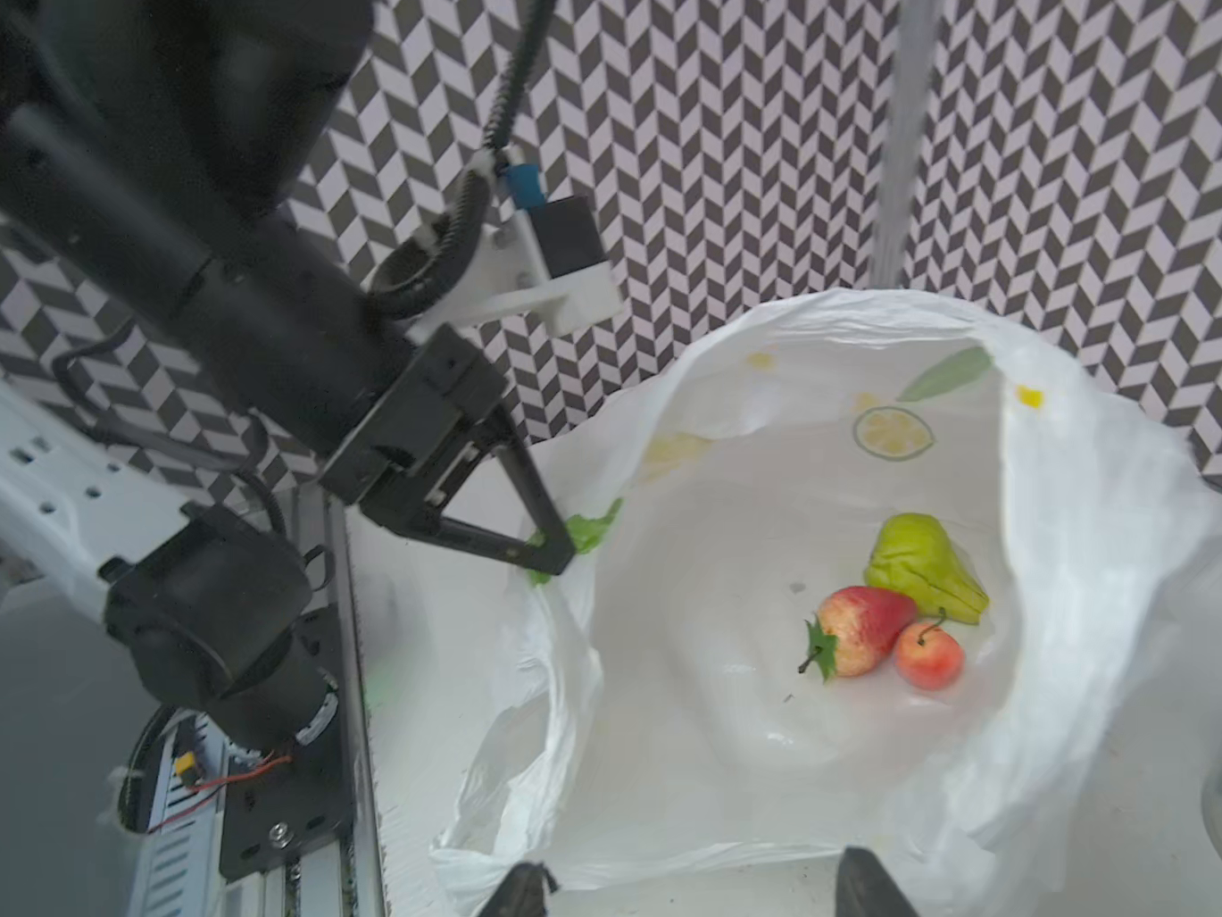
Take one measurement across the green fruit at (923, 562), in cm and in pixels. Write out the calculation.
Actual size ≈ 9.1 cm
Edges: (878, 537), (990, 601)
Size in pixels = √((990 − 878)² + (601 − 537)²) = 129 px
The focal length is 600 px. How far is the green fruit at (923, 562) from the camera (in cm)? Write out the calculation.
Depth = focal length × actual size ÷ size in pixels = 600 × 9.1 ÷ 129 = 42.3 cm
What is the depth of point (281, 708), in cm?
37.3
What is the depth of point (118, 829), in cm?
36.7
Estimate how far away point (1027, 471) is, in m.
0.188
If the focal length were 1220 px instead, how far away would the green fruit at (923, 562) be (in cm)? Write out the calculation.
Depth = focal length × actual size ÷ size in pixels = 1220 × 9.1 ÷ 129 = 86.1 cm
